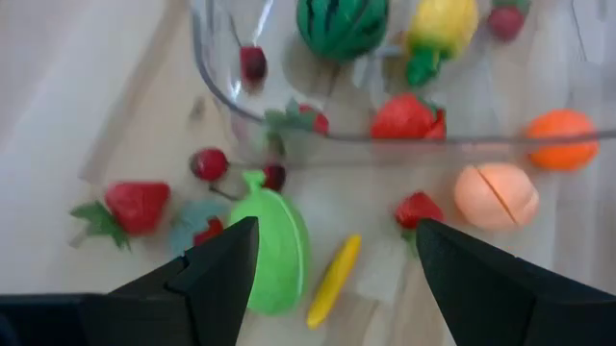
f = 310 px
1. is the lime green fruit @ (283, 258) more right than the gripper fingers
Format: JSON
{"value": false}
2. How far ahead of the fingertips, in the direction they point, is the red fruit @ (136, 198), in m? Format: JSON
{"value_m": 0.058}
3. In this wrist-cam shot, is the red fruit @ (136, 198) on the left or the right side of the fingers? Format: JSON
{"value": "left"}
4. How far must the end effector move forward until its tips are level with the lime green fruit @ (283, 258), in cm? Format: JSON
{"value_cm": 4.5}
